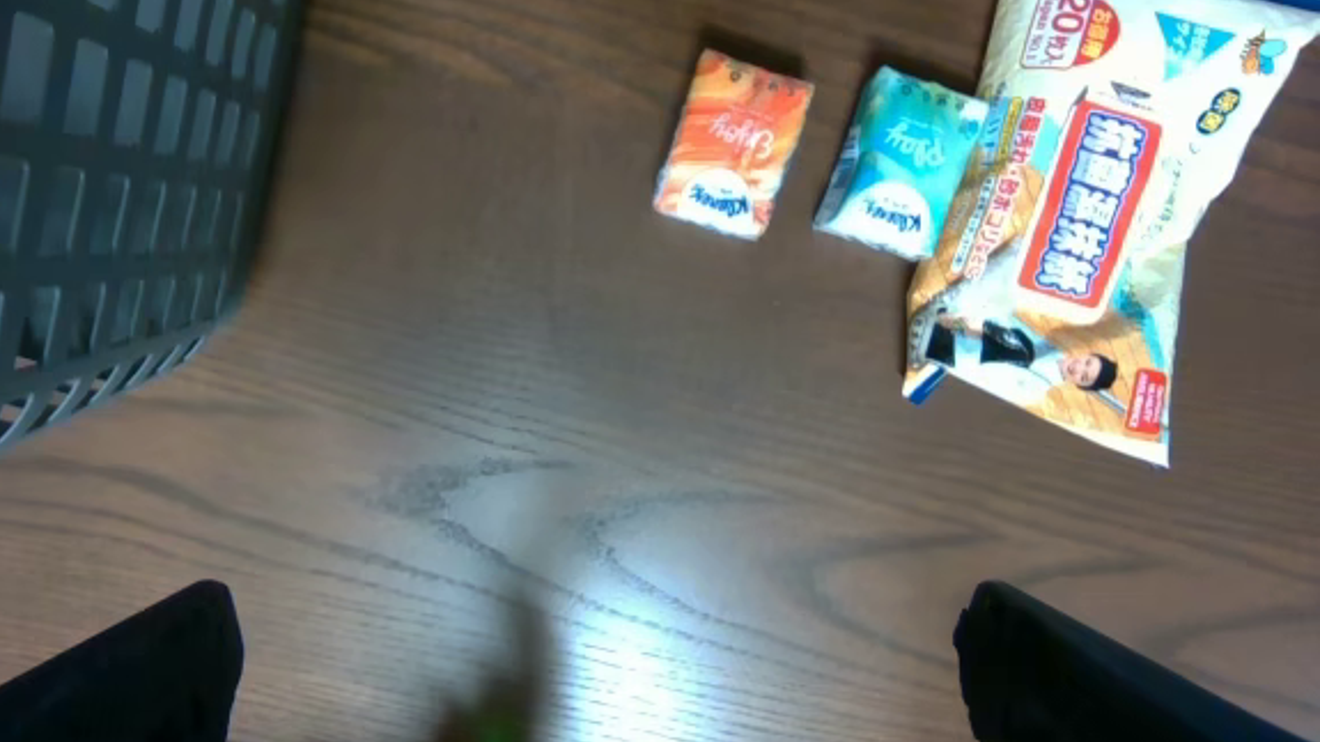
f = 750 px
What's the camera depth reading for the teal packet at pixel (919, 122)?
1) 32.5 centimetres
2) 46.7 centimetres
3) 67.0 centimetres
1)
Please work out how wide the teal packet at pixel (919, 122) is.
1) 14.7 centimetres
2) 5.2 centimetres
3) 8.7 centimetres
2)
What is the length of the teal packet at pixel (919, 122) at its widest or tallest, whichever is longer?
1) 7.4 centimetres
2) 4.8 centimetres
1)
